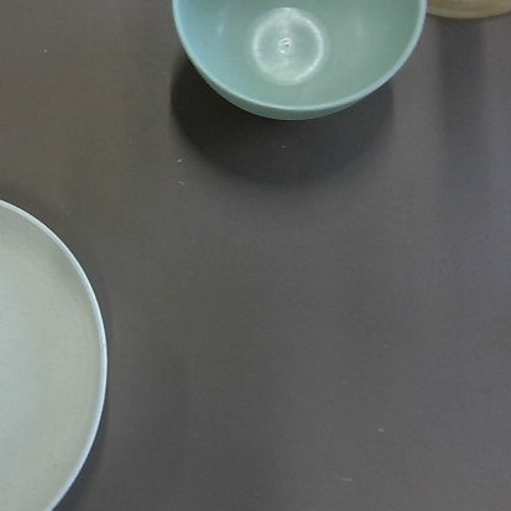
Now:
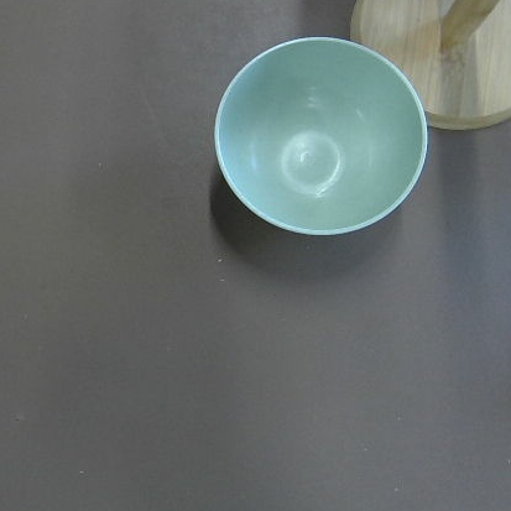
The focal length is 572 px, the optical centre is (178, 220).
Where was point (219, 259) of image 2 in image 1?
[178, 158]
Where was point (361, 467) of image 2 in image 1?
[337, 401]
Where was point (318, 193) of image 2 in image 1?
[297, 78]
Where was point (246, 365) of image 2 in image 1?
[204, 280]
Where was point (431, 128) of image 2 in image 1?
[430, 14]
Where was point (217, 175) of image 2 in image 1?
[179, 61]
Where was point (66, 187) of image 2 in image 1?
[4, 75]
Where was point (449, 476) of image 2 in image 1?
[443, 415]
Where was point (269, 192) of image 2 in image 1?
[238, 77]
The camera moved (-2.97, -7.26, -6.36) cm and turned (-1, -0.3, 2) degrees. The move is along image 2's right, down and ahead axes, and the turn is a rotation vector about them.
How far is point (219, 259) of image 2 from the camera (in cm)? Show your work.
Match in image 1: (178, 158)
Lens distortion: small
Without the rotation = (178, 158) rotated by (1, 0.3, -2) degrees = (179, 148)
Shift in y = 148 − 259 = -111 px
Pixels from centre = 148 − 220 = -72 px
Depth = (focal length × move down − pixels from centre × move ahead) / shift = (572 × (-7.26) − (-72) × (-6.36)) / (-111) = (-4152.72 − 457.92) / (-111) = -4610.64 / (-111) = 41.5 cm
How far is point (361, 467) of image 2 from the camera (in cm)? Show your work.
Match in image 1: (337, 401)
Lens distortion: small
Without the rotation = (337, 401) rotated by (1, 0.3, -2) degrees = (345, 385)
Shift in y = 385 − 467 = -82 px
Pixels from centre = 385 − 220 = 165 px
Depth = (focal length × move down − pixels from centre × move ahead) / shift = (572 × (-7.26) − 165 × (-6.36)) / (-82) = (-4152.72 − (-1049.4)) / (-82) = -3103.32 / (-82) = 37.8 cm
